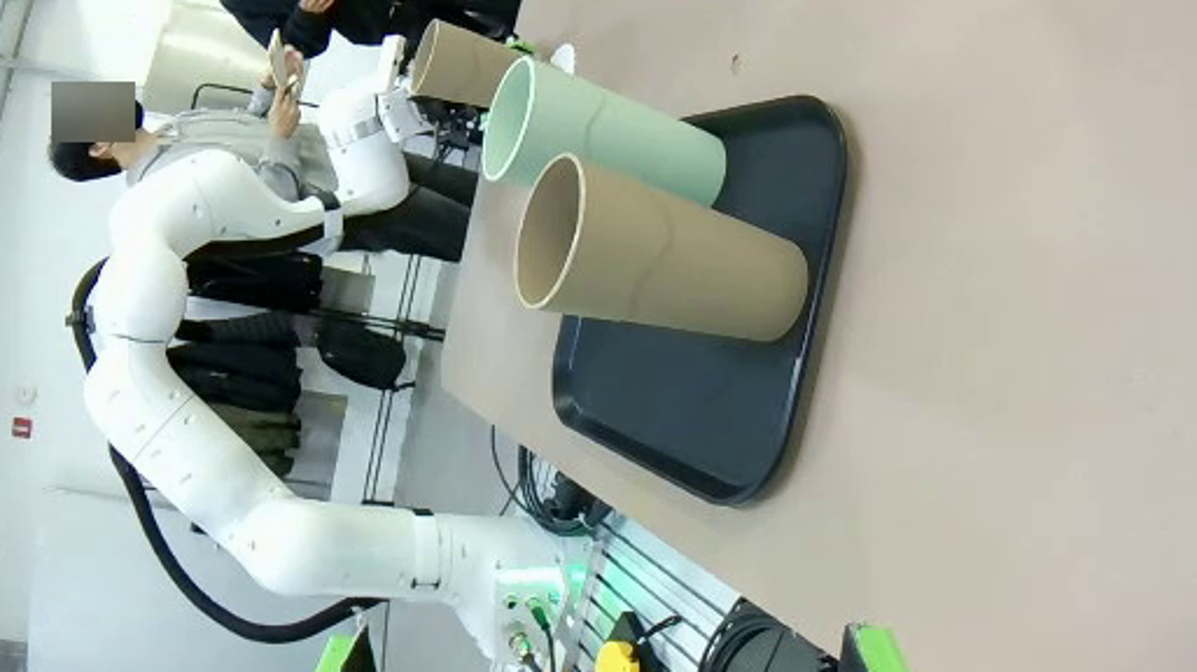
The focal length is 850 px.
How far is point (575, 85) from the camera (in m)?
0.524
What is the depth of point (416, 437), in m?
4.255
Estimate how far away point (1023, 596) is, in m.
0.332
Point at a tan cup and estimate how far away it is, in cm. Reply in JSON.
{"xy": [617, 248], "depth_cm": 42.3}
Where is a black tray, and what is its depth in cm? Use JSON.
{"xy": [701, 409], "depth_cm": 57.7}
